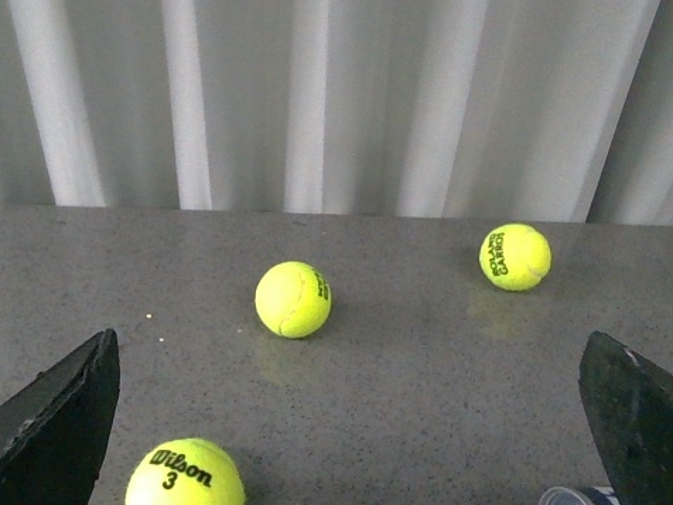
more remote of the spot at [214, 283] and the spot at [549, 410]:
the spot at [214, 283]
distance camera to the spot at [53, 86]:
23.3 in
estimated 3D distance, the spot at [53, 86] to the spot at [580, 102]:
23.6 in
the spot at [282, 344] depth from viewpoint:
20.0 in
